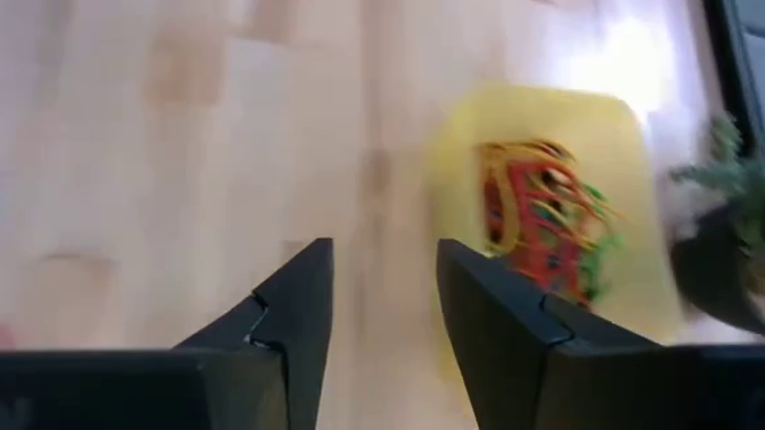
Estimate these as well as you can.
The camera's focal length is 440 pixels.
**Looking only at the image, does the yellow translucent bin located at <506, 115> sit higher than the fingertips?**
Yes.

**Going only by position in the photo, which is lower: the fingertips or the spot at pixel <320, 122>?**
The fingertips are lower in the photo.

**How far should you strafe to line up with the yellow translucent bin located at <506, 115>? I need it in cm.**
8.6cm right or so.

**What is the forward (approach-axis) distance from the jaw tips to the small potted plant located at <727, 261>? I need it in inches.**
It's 6.2in.

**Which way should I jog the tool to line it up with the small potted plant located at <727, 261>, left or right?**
Hmm, right.

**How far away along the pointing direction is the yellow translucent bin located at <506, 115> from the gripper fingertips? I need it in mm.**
About 181mm along the axis.

